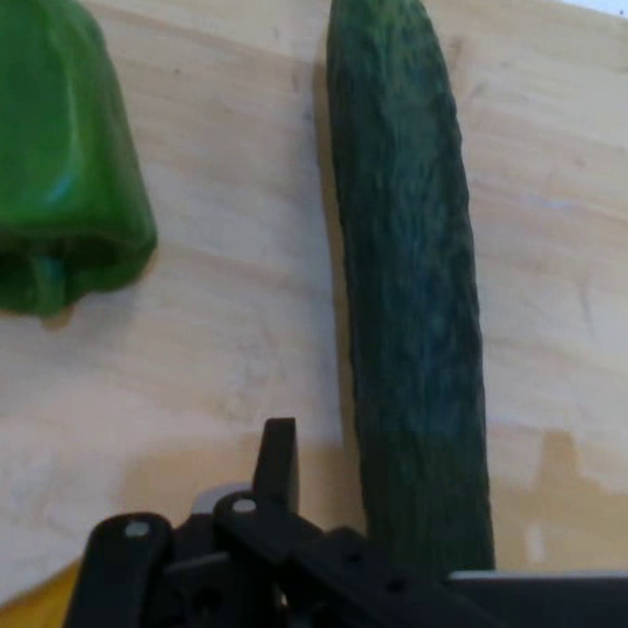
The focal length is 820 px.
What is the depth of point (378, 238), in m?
0.234
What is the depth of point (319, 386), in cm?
26.8
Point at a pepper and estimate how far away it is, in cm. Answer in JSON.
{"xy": [7, 149], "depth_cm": 21.8}
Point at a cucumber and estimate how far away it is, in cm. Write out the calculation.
Pixel: (412, 300)
Opposite edges: (344, 277), (474, 266)
Size in pixels = √((474 − 344)² + (277 − 266)²) = 130 px
Actual size ≈ 3.8 cm
Depth = focal length × actual size ÷ size in pixels = 820 × 3.8 ÷ 130 = 24.0 cm
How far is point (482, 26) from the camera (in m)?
0.293
